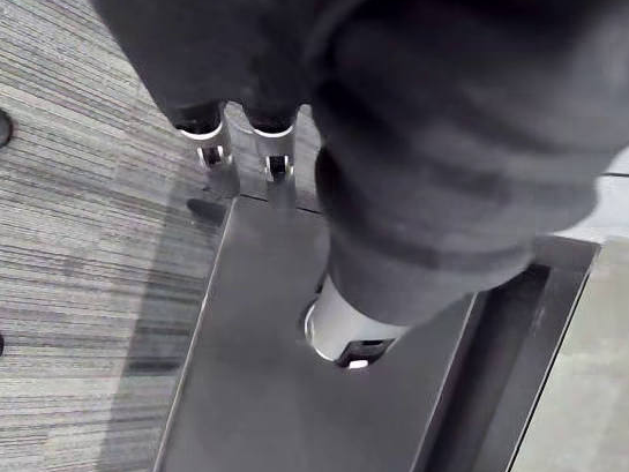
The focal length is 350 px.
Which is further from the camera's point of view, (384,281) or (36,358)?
(36,358)

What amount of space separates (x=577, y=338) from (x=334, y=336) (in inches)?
4.64

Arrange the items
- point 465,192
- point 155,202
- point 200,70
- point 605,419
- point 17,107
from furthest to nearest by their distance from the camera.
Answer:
point 155,202, point 17,107, point 605,419, point 200,70, point 465,192

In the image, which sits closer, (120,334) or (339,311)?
(339,311)

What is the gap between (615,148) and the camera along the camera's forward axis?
53mm

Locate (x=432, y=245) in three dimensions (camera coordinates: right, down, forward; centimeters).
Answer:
(2.1, 0.2, 6.0)

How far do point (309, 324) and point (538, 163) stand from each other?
0.073 metres

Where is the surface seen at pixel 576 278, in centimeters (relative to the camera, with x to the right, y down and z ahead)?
(11.5, 1.9, 14.8)

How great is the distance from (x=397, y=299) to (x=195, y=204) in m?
0.629

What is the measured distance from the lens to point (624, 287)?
0.445 ft

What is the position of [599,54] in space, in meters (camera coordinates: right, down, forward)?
(0.034, -0.022, 0.042)

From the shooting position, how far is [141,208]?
600 mm

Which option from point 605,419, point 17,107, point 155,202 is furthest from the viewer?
point 155,202

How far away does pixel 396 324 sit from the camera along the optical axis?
0.081 m

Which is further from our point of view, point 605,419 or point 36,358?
point 36,358

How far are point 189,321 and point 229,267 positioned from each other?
360 mm

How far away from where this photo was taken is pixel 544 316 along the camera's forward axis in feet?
0.499

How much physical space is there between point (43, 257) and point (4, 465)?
37.0 centimetres

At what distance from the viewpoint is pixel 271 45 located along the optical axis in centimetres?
7.0

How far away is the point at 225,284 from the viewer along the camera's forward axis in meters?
0.399

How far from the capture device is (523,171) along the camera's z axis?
0.050 metres

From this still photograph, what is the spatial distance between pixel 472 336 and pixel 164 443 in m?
0.450

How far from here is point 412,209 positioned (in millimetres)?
55
